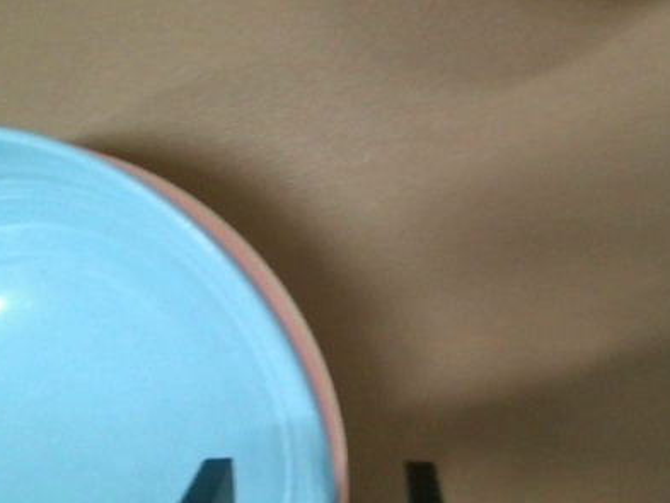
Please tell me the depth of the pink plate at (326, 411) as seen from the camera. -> approximately 181 millimeters
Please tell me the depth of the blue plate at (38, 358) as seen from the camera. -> approximately 220 millimeters
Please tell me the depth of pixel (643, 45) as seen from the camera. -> approximately 185 millimeters
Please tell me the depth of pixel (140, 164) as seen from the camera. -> approximately 221 millimeters
